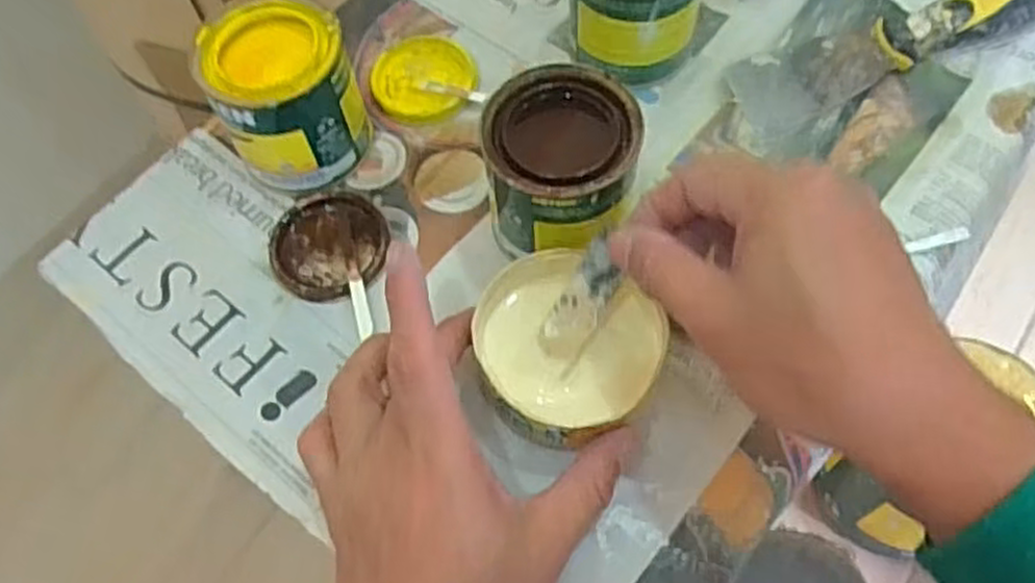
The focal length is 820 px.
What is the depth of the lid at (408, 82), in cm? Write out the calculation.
Edges: (368, 79), (479, 79)
True span ≈ 6.4 cm
Apparent span = 479 − 368 = 111 px
Distance from the camera = focal length × true span / apparent span = 820 × 6.4 / 111 = 47.3 cm
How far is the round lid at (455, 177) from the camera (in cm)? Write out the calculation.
Edges: (412, 181), (488, 181)
True span ≈ 4.1 cm
Apparent span = 488 − 412 = 76 px
Distance from the camera = focal length × true span / apparent span = 820 × 4.1 / 76 = 44.2 cm
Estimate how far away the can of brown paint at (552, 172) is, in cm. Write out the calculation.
Edges: (561, 63), (561, 247)
True span ≈ 8.8 cm
Apparent span = 247 − 63 = 184 px
Distance from the camera = focal length × true span / apparent span = 820 × 8.8 / 184 = 39.2 cm
